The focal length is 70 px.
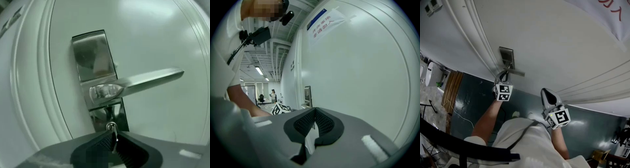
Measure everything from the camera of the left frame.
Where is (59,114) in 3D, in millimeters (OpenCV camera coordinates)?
(-89, 57, 122)

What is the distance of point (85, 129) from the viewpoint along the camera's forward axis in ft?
0.403

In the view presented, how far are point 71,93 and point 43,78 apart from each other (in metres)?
0.067

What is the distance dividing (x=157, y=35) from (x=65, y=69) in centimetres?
23.2

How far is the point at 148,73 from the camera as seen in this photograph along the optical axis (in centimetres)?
13.6

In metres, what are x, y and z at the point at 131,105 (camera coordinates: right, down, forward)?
(0.052, 0.041, 0.130)

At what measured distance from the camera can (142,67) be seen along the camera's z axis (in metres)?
0.139

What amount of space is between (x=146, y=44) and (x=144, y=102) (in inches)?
5.12

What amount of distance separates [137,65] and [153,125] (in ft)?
0.450

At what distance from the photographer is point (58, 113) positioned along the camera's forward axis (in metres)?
0.121

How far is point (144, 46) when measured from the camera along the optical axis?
0.465ft

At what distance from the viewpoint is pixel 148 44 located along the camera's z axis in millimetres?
142

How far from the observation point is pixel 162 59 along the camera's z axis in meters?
0.142

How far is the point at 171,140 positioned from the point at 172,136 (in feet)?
0.054

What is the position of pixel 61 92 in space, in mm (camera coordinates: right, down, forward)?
(-81, 14, 125)

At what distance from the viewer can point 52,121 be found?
0.382ft

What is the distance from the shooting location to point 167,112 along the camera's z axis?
125 mm

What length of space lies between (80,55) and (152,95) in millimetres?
160
